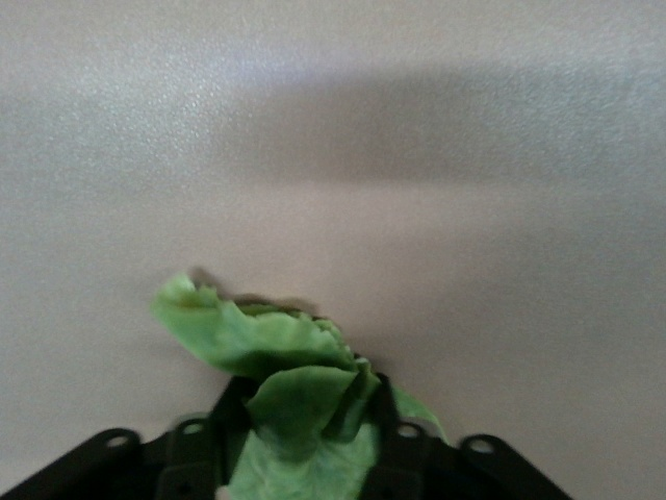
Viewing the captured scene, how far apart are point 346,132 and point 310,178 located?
1.8cm

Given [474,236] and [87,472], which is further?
[474,236]

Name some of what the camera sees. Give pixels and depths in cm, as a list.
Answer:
- lettuce (280, 358): 13.4 cm

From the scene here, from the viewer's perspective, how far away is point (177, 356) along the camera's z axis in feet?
0.490

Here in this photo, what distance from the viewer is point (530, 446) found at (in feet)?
0.534

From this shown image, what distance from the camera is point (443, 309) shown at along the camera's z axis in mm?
144

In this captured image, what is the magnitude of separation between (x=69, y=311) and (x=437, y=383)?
0.452 feet

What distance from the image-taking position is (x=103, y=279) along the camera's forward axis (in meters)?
0.140

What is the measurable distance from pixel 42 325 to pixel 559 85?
192 millimetres

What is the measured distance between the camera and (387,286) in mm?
141

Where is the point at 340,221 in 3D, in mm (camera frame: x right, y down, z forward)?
(1, -11, 133)

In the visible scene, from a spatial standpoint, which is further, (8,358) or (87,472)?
(8,358)

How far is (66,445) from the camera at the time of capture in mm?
163

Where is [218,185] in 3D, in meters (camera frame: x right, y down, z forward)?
(-0.038, -0.022, 0.130)

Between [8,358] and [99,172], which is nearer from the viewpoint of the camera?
[99,172]

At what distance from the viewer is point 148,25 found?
0.377ft

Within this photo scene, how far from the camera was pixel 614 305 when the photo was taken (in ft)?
0.470

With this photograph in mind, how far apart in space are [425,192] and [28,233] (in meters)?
0.133
